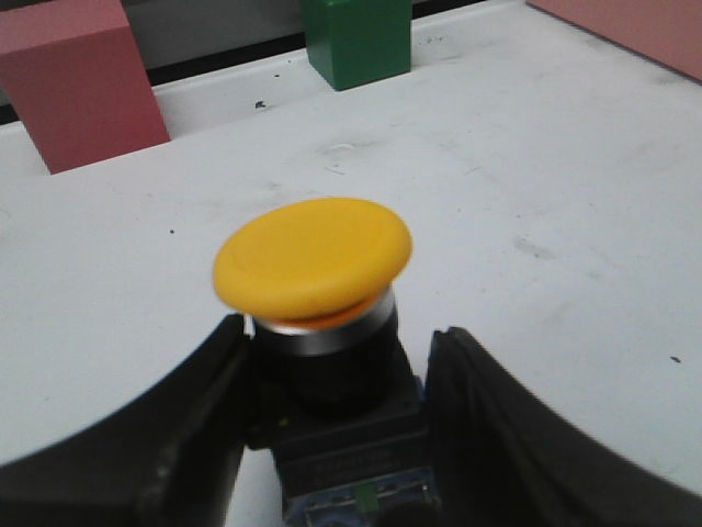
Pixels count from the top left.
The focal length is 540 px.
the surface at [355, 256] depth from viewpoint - 103 mm
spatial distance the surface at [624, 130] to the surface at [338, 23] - 152 mm
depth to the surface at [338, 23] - 283 mm
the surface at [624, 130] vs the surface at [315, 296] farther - the surface at [624, 130]
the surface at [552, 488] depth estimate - 67 mm
